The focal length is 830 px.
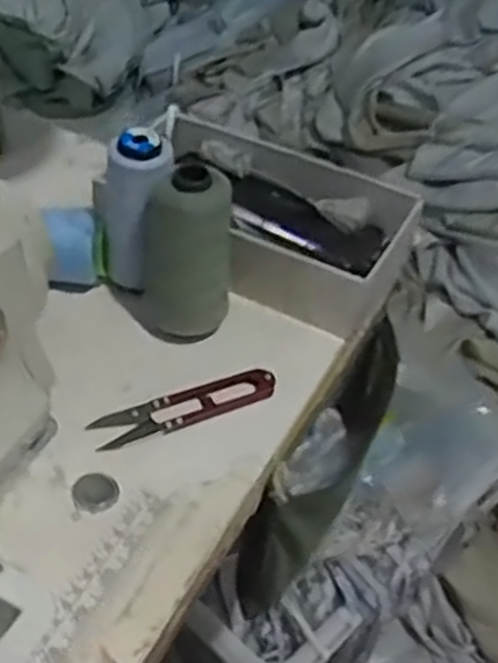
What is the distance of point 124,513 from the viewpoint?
1.486 feet

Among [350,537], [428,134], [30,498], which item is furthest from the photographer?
[428,134]

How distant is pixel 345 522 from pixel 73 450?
50.9cm

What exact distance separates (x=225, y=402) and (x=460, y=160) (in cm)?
100.7

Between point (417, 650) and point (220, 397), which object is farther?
point (417, 650)

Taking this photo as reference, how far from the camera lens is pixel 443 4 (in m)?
1.741

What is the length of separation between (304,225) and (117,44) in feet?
5.592

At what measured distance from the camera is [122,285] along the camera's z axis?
0.562 metres

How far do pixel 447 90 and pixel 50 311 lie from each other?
1.072 meters

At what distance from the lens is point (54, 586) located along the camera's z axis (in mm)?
415

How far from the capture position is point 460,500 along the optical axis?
3.350 ft

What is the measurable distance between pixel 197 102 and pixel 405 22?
448mm

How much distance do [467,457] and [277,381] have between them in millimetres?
542

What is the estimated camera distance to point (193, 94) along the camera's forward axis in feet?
6.320

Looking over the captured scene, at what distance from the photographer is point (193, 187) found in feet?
1.601

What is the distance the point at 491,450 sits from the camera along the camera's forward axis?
1.008m

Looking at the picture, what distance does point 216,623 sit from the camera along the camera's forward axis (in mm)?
864

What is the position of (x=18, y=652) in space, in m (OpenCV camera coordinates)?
(-0.112, 0.157, 0.386)

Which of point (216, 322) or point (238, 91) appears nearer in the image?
point (216, 322)

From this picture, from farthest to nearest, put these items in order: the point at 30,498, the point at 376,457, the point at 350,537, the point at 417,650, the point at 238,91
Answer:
the point at 238,91, the point at 417,650, the point at 376,457, the point at 350,537, the point at 30,498

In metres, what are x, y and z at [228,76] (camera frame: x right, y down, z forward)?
(-0.048, -0.543, 1.852)

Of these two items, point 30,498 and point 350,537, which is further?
point 350,537

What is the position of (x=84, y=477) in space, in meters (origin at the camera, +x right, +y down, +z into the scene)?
(-0.094, 0.084, 0.466)
